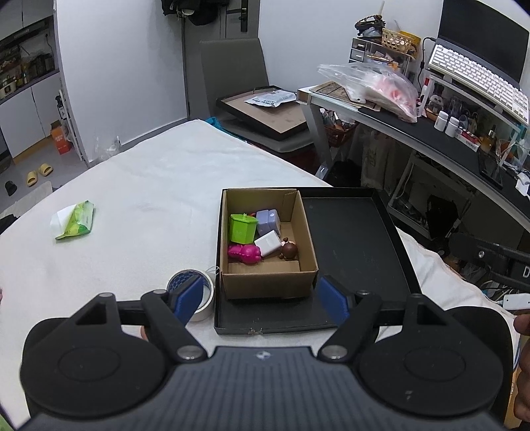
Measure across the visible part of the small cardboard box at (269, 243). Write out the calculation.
Physical span ≈ 4.3 cm
Edges: (259, 249), (279, 238)
Apparent span = sqrt((279 - 259)^2 + (249 - 238)^2) = 23 px
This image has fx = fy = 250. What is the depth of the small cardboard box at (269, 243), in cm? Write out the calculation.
Depth = focal length * physical span / apparent span = 250 * 4.3 / 23 = 46.7 cm
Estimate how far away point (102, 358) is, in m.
0.05
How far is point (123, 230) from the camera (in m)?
0.50
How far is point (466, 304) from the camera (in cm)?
38.5
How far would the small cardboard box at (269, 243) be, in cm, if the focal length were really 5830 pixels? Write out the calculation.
Depth = focal length * physical span / apparent span = 5830 * 4.3 / 23 = 1090.0 cm
